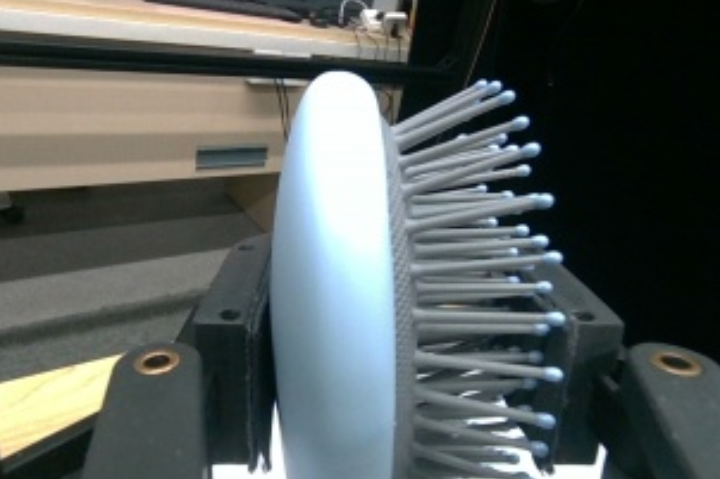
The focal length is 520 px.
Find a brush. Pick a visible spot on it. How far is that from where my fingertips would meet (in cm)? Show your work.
Where the fingertips would meet: pixel (374, 279), depth ≈ 11.4 cm
Brush: pixel (432, 458), depth ≈ 8.0 cm
Ahead = object depth − fingertip depth = 8.0 − 11.4 = -3.4 cm
Right of the fingertips ≈ 0.6 cm
Down from the fingertips ≈ 2.6 cm
Straight-line distance = √(ahead² + right² + down²) = √((-3.4)² + 0.6² + 2.6²) = 4.3 cm
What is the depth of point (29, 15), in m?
0.981
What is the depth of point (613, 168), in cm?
119.2
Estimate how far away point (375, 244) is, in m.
0.072
